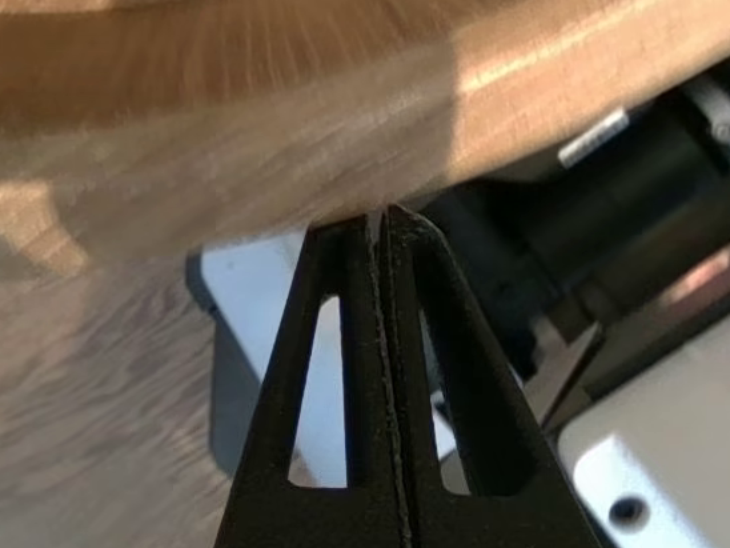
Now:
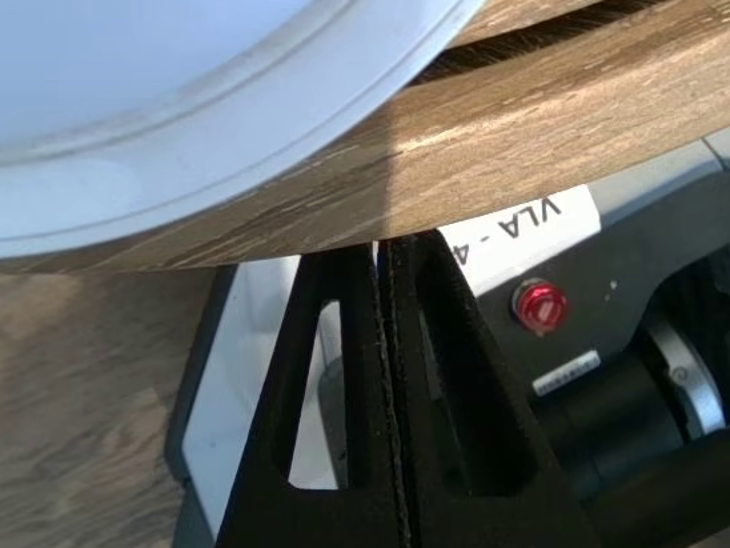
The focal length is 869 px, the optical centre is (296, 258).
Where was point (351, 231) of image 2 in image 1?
on the gripper
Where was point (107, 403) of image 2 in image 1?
[146, 268]
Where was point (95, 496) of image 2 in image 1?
[151, 363]
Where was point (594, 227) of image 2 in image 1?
out of view
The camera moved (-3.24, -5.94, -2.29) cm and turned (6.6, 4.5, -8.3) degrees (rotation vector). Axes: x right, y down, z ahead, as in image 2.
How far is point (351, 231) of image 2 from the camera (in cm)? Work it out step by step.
In image 1: it moves with the camera, so can't triangulate
Estimated depth ~ 9.5 cm
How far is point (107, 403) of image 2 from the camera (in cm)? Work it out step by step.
In image 1: (146, 268)
Lens distortion: small
Without the rotation = (146, 268) rotated by (-6.6, -4.5, 8.3) degrees = (66, 342)
Parallax in y = 342 - 403 = -61 px
Pixels from centre = 342 - 258 = 84 px
Depth = (focal length * move down - pixels from centre * move ahead) / parallax = (869 * (-5.94) - 84 * (-2.29)) / (-61) = (-5161.86 - (-192.36)) / (-61) = -4969.5 / (-61) = 81.5 cm
